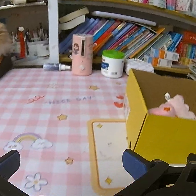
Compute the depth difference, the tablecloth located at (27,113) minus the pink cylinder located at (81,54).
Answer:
roughly -20.9 centimetres
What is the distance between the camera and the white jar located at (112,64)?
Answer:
roughly 63.8 centimetres
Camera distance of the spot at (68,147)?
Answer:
roughly 32.6 centimetres
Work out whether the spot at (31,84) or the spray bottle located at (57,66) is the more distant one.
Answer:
the spray bottle located at (57,66)
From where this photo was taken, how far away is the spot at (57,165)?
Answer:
roughly 28.2 centimetres
